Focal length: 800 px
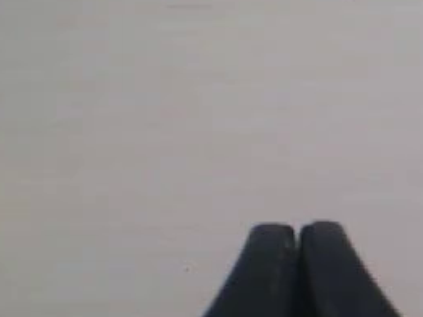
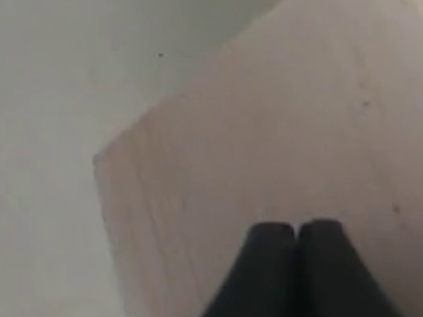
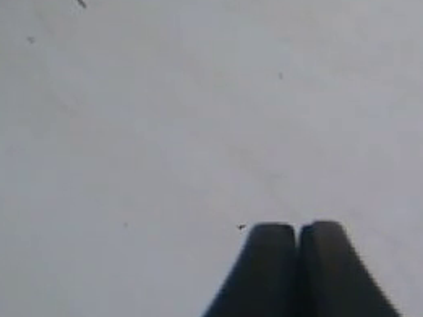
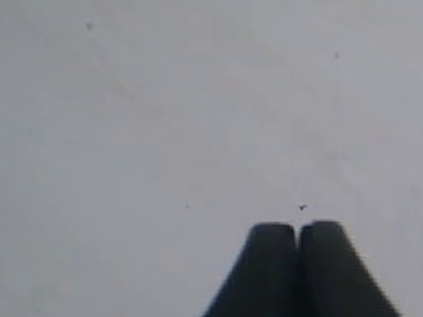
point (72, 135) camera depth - 40.9 cm
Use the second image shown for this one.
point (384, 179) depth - 13.2 cm
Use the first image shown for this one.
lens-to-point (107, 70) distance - 51.6 cm
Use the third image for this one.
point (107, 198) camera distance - 39.4 cm
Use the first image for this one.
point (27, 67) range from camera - 52.7 cm
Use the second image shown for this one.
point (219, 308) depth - 9.3 cm
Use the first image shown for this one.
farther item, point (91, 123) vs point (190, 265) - point (91, 123)
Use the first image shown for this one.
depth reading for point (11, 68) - 52.9 cm
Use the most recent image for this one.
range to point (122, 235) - 39.0 cm
